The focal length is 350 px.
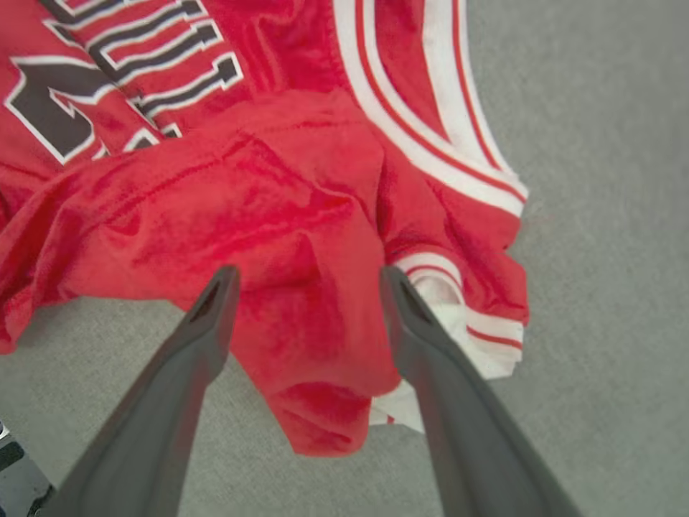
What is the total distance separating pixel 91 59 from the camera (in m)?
0.139

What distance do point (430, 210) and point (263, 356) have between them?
9.6cm

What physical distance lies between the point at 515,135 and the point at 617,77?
7.2 cm

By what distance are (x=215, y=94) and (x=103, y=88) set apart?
0.154 ft

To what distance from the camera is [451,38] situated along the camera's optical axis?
17.1 cm

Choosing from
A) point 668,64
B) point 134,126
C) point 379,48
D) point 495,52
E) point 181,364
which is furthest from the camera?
point 668,64

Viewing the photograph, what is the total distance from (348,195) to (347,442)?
0.107 meters

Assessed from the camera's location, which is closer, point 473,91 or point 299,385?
point 299,385

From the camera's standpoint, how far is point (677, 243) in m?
0.211

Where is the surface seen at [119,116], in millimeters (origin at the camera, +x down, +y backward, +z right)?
(-60, -135, -94)

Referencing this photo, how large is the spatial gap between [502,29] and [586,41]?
0.166 feet

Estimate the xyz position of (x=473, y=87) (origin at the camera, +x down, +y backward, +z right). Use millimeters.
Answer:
(-83, -175, 62)

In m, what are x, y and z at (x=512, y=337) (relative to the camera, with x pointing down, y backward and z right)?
(0.037, -0.170, 0.077)

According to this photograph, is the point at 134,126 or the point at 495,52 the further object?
the point at 495,52

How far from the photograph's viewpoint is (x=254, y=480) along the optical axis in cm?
18.1

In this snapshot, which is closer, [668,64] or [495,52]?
[495,52]

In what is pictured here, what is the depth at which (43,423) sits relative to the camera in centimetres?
17.1

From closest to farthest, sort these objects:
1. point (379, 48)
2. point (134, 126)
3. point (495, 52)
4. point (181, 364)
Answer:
point (181, 364)
point (134, 126)
point (379, 48)
point (495, 52)

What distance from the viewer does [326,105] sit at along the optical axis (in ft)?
0.476

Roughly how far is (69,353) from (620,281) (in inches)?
11.71

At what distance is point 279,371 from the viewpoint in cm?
14.3

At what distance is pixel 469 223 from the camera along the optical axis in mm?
165

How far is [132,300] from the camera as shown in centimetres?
16.2
